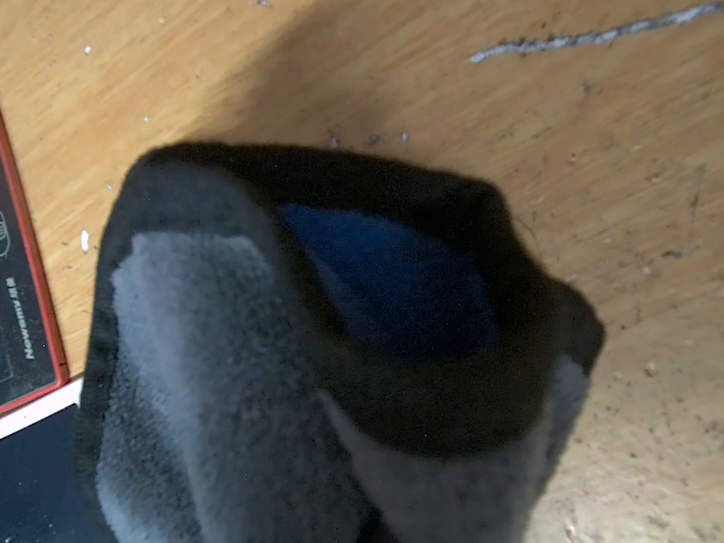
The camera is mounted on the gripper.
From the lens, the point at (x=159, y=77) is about 16cm away.
